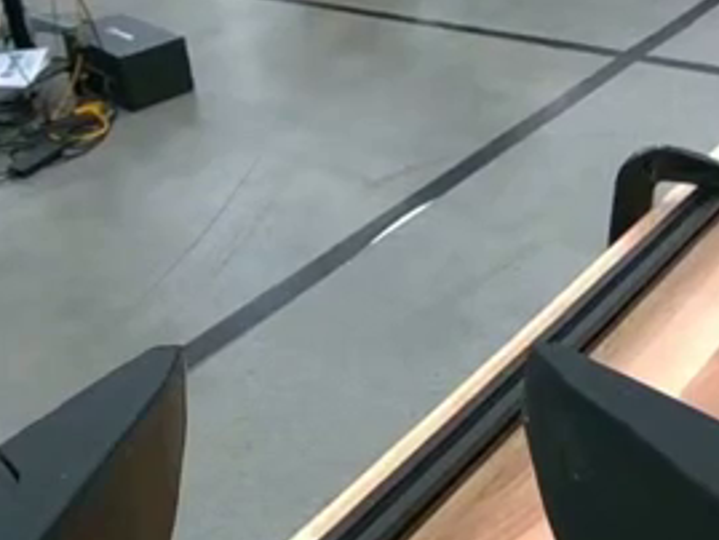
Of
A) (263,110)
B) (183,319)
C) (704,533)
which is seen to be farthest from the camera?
(263,110)

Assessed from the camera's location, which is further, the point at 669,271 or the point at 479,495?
the point at 669,271

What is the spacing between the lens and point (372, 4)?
3.82 m

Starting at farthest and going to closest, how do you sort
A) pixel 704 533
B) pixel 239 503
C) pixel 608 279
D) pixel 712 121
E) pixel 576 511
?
pixel 712 121, pixel 239 503, pixel 608 279, pixel 576 511, pixel 704 533

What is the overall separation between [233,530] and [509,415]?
1120 millimetres

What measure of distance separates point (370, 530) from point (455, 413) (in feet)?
0.27

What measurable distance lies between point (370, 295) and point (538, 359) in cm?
189.7

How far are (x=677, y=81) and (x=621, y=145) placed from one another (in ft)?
1.72

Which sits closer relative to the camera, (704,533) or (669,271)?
(704,533)

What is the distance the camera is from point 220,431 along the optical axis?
65.55 inches

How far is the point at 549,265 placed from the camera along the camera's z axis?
6.721 feet

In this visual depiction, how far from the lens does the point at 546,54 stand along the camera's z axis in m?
3.15

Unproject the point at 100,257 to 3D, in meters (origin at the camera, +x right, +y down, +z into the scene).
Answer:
(-0.684, -0.032, 2.226)

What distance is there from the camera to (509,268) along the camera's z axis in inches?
80.67

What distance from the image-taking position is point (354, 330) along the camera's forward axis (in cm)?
190.3

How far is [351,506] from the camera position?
395 mm

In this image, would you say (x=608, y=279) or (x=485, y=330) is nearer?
(x=608, y=279)

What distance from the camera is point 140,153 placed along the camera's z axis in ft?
8.93

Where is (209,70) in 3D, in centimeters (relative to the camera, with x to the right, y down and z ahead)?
(-58.6, -77.4, 329.2)

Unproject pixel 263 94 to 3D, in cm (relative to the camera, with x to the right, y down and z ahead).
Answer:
(-34.9, -62.6, 304.7)

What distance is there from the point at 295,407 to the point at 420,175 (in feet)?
3.23

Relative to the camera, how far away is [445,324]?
188.9 centimetres
